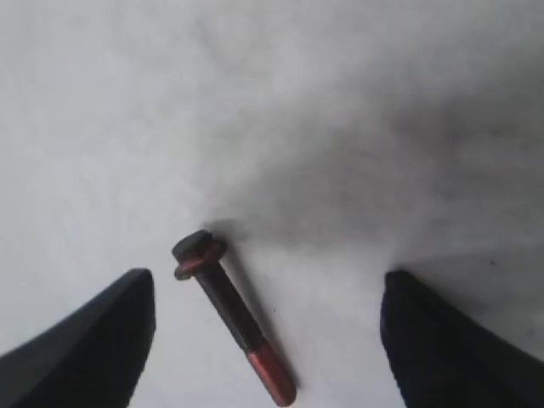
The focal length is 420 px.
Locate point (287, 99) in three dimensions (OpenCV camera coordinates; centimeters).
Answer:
(0.4, -2.3, 11.3)

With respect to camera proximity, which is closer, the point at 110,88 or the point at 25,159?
the point at 110,88

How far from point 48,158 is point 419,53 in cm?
16.1

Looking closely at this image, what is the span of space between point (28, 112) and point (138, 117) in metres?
0.066

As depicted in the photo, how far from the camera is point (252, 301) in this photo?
153 mm

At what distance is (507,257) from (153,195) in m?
0.117

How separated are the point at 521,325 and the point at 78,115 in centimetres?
16.0

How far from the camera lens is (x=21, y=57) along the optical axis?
165 mm

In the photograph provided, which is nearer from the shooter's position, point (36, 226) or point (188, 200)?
point (188, 200)

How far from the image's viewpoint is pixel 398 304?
0.108 meters

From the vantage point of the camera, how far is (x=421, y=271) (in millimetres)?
113

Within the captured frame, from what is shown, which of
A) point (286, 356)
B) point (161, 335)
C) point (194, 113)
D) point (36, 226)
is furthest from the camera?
point (36, 226)

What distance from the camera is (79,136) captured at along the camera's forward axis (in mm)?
166

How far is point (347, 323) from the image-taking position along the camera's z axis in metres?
0.134

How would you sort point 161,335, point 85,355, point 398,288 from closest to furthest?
point 85,355 < point 398,288 < point 161,335

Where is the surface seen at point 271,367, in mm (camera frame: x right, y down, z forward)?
(-1, 67, 154)

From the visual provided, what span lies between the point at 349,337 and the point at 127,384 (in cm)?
6.9

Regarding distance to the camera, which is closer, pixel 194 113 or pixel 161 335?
pixel 194 113

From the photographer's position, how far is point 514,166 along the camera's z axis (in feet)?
0.300

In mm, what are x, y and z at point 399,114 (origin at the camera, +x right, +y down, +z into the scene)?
(30, -17, 99)

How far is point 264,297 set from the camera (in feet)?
0.488

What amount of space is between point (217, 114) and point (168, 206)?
47mm

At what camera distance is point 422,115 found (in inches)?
3.81
